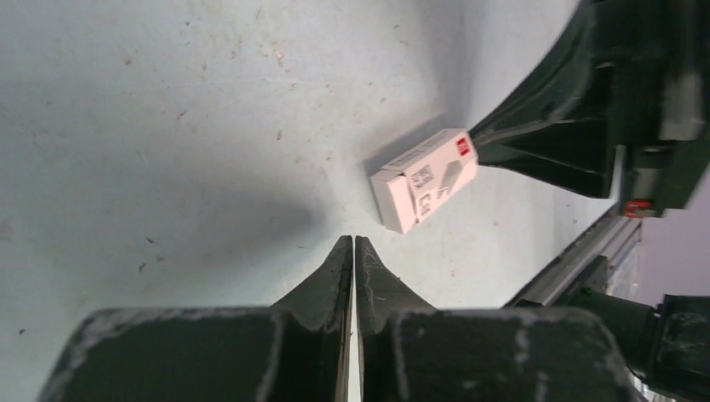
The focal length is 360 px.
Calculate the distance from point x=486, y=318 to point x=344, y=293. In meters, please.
0.061 m
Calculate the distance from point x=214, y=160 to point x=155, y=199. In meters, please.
0.023 m
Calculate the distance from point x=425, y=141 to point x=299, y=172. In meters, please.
0.078 m
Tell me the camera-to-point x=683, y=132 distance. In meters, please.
0.094 m
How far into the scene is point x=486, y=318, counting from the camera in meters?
0.033 m
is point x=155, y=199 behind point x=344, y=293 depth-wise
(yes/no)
yes
